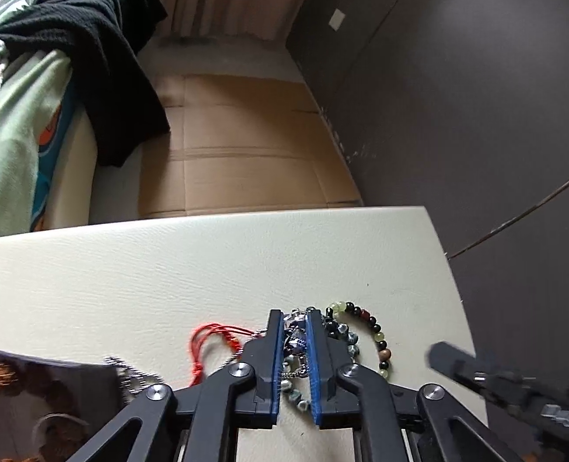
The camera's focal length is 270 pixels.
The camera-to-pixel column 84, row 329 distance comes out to 12.8 centimetres.
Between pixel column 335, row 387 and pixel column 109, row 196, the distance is 75.6 centimetres.
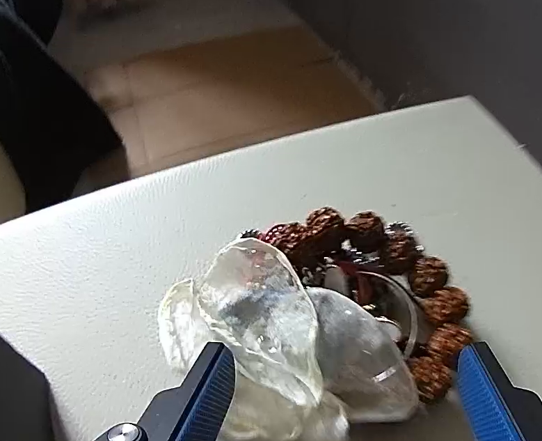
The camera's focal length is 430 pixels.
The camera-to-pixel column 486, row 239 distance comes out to 21.1 centimetres.
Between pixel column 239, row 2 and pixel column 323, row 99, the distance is 63.5 centimetres.
